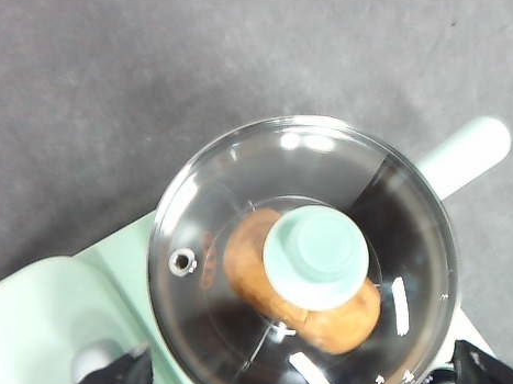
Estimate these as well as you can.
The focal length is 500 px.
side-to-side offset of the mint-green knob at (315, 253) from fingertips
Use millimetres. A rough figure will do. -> The lateral shift required before the jaws line up with the mint-green knob at (315, 253) is 4 mm right.
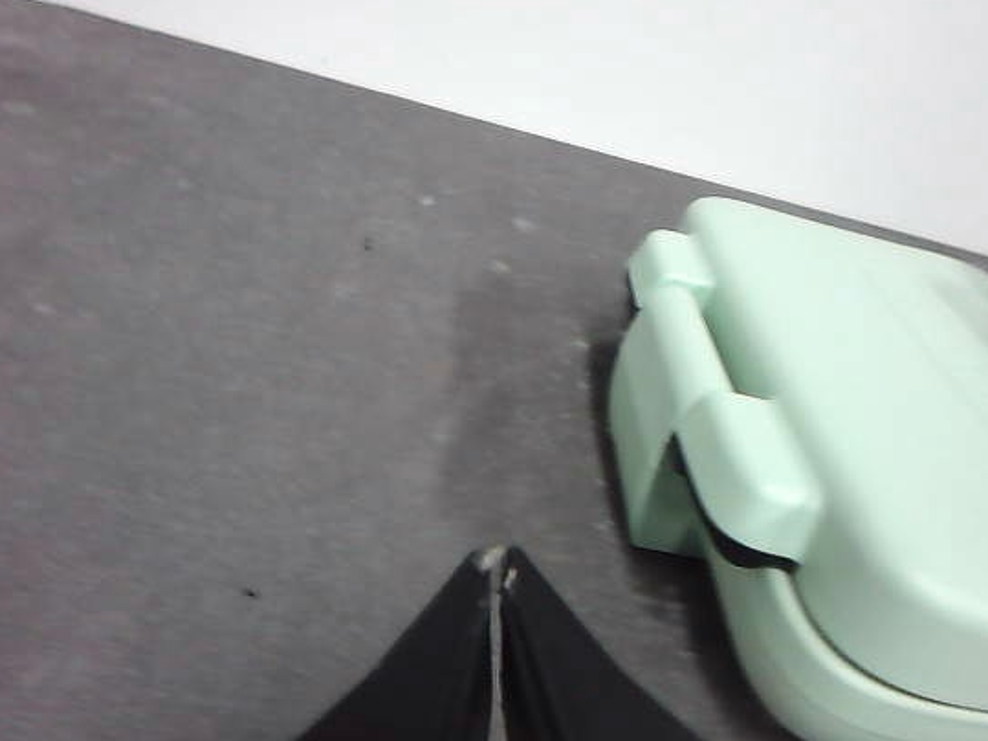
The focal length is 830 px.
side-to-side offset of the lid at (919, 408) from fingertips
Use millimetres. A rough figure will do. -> The lateral shift required before the jaws line up with the lid at (919, 408) is 132 mm right.
